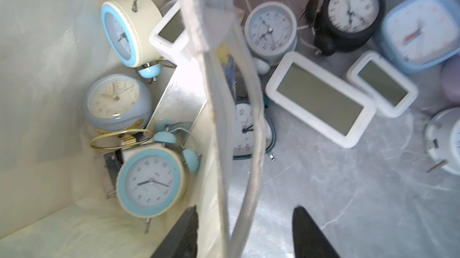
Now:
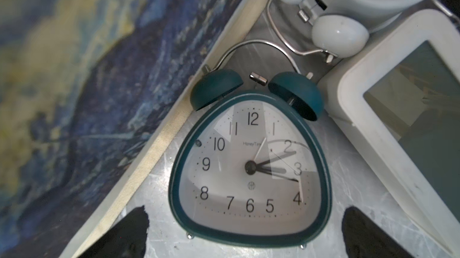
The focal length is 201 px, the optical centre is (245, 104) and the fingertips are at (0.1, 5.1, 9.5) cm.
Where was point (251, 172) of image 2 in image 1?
[245, 132]
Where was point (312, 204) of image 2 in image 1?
[269, 136]
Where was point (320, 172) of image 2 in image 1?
[268, 124]
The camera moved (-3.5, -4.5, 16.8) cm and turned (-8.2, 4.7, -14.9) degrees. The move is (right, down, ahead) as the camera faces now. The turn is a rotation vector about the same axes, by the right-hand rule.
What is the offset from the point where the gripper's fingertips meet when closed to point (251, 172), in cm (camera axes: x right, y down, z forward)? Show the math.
Match in image 1: (245, 132)
Lens distortion: small
Corrected for the turn = (245, 132) rotated by (8.2, -4.7, 14.9) degrees = (225, 100)
Parallax in y = 100 − 172 = -72 px
Pixels from centre = 100 − 104 = -4 px
Depth = (focal length × move down − pixels from centre × move ahead) ÷ parallax = (201 × (-4.5) − (-4) × 16.8) ÷ (-72) = (-904.5 − (-67.2)) ÷ (-72) = -837.3 ÷ (-72) = 11.6 cm
Right of the camera ≈ 0.3 cm
Down from the camera ≈ 3.7 cm
From the fingertips = (right, down, depth) − fingertips = (0.3, 3.7, 11.6) − (0.1, 5.1, 9.5) = (0.2, -1.4, 2.1) cm
Would the fingertips close on that exact spot? no
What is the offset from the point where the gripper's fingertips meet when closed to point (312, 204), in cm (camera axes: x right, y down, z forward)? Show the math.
Match in image 1: (269, 136)
Lens distortion: small
Corrected for the turn = (269, 136) rotated by (8.2, -4.7, 14.9) degrees = (247, 110)
Parallax in y = 110 − 204 = -94 px
Pixels from centre = 110 − 104 = 6 px
Depth = (focal length × move down − pixels from centre × move ahead) ÷ parallax = (201 × (-4.5) − 6 × 16.8) ÷ (-94) = (-904.5 − 100.8) ÷ (-94) = -1005.3 ÷ (-94) = 10.7 cm
Right of the camera ≈ 3.5 cm
Down from the camera ≈ 4.9 cm
From the fingertips = (right, down, depth) − fingertips = (3.5, 4.9, 10.7) − (0.1, 5.1, 9.5) = (3.4, -0.2, 1.2) cm
Would the fingertips close on that exact spot? maybe
